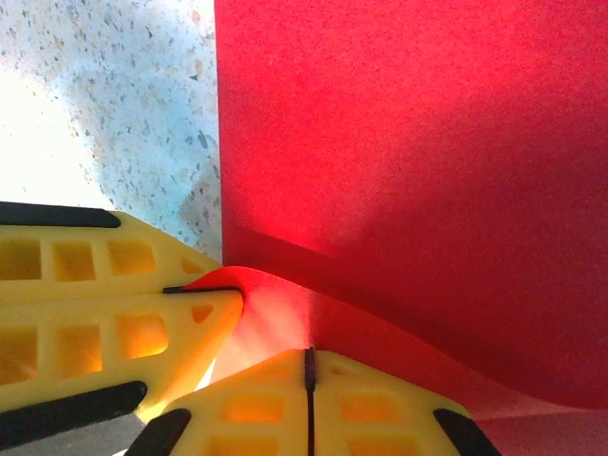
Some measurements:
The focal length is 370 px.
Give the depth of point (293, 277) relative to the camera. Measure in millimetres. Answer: 94 mm.
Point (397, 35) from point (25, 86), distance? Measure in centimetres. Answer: 17.3 cm.
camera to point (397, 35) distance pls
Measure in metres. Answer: 0.063 m.
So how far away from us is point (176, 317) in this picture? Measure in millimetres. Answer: 84 mm.
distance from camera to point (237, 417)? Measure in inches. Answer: 2.7 in.
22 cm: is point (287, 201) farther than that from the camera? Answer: Nope.
